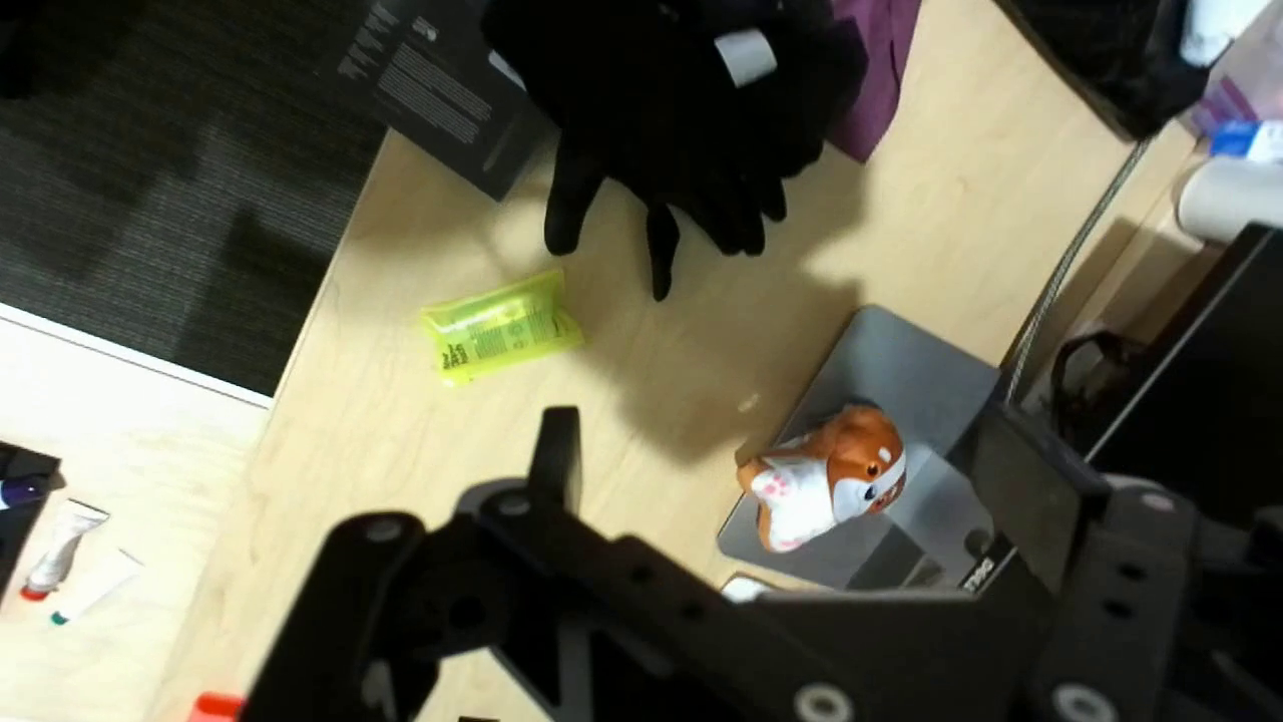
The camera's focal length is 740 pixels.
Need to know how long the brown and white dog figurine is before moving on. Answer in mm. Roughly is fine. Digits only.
111
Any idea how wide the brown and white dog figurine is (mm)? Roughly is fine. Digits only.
66
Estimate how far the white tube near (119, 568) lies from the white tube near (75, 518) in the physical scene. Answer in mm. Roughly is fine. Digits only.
52
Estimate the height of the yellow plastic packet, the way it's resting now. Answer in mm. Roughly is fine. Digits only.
22
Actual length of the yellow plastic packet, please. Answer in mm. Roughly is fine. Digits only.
85
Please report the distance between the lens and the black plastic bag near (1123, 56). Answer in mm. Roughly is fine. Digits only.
493
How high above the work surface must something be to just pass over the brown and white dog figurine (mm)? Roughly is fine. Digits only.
85
